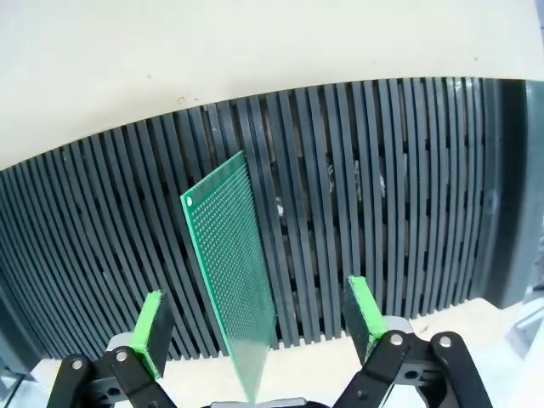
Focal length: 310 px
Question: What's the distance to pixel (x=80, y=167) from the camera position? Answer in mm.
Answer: I'd say 160 mm.

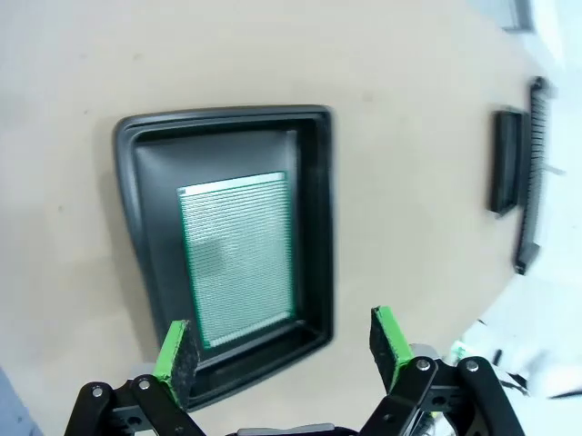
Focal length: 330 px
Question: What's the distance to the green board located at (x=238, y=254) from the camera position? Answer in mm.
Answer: I'd say 223 mm.

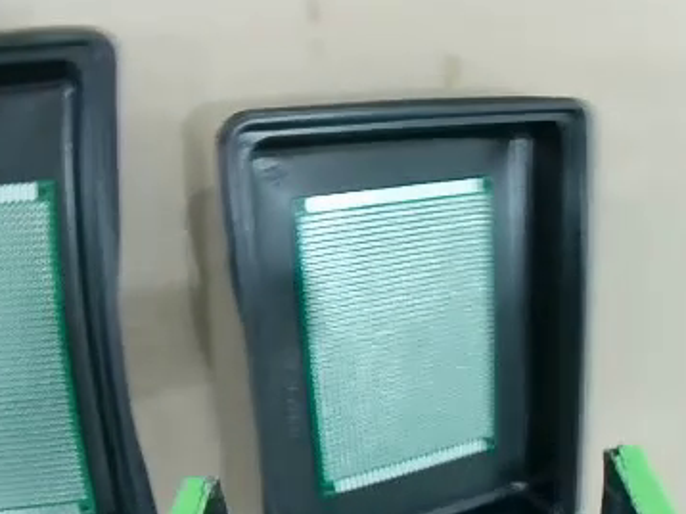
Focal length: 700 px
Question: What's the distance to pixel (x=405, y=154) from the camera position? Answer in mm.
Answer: I'd say 252 mm.

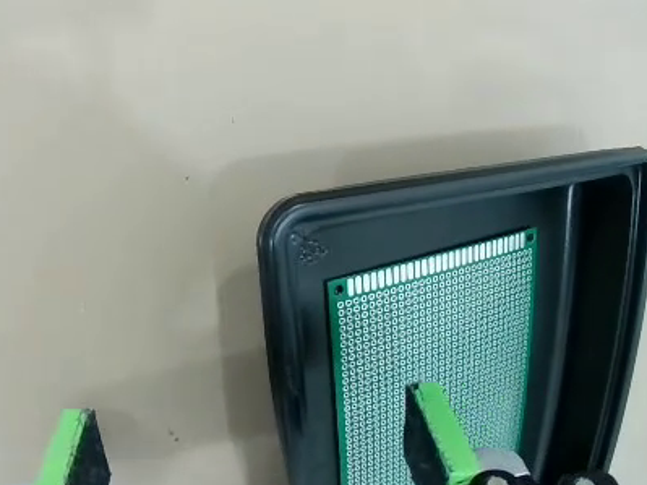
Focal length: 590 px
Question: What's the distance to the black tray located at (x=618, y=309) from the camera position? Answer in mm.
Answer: I'd say 180 mm.

